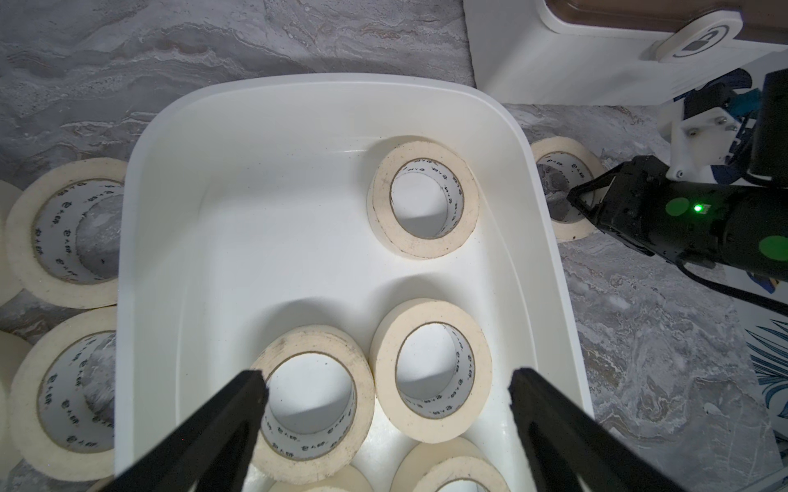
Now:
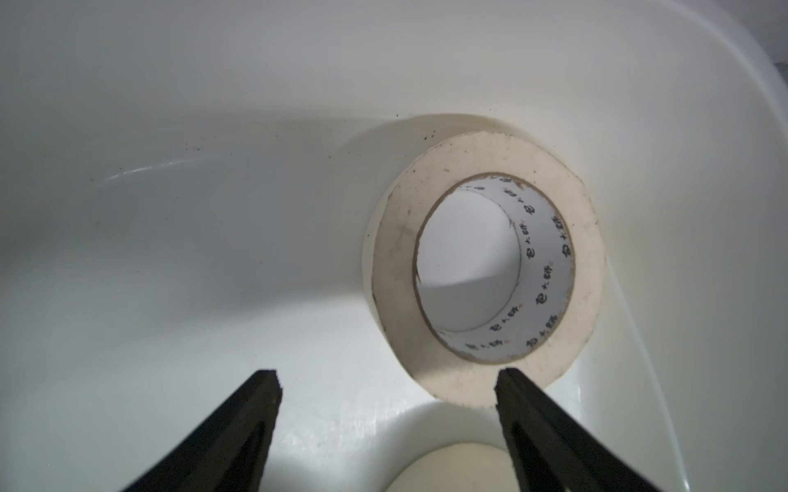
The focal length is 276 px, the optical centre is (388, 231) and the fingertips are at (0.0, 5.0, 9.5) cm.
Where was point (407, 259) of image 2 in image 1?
[387, 193]
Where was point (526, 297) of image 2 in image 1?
[448, 220]
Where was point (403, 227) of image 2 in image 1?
[384, 179]
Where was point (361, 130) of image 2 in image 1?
[365, 145]
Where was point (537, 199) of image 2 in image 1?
[444, 169]
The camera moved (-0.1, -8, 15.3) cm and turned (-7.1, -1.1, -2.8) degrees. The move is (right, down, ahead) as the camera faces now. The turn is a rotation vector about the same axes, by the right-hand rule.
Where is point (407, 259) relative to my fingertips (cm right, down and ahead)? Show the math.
In image 1: (387, 193)
Lens distortion: small, but non-square pixels can throw off triangulation
Depth ~ 11.5 cm
Right of the camera = (x - centre x) * depth / focal length = (407 - 388) * 11.5 / 276 = 0.8 cm
Down from the camera = (y - centre y) * depth / focal length = (259 - 231) * 11.5 / 276 = 1.2 cm
From the fingertips = (right, down, depth) - fingertips = (0.8, 1.2, 11.5) - (0.0, 5.0, 9.5) = (0.8, -3.8, 2.0) cm
Between the fingers? no
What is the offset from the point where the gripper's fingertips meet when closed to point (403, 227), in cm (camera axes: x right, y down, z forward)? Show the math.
In image 1: (384, 179)
Lens distortion: small, but non-square pixels can throw off triangulation
Depth ~ 11.5 cm
Right of the camera = (x - centre x) * depth / focal length = (403 - 388) * 11.5 / 276 = 0.6 cm
Down from the camera = (y - centre y) * depth / focal length = (227 - 231) * 11.5 / 276 = -0.2 cm
From the fingertips = (right, down, depth) - fingertips = (0.6, -0.2, 11.5) - (0.0, 5.0, 9.5) = (0.6, -5.2, 2.0) cm
Between the fingers? no
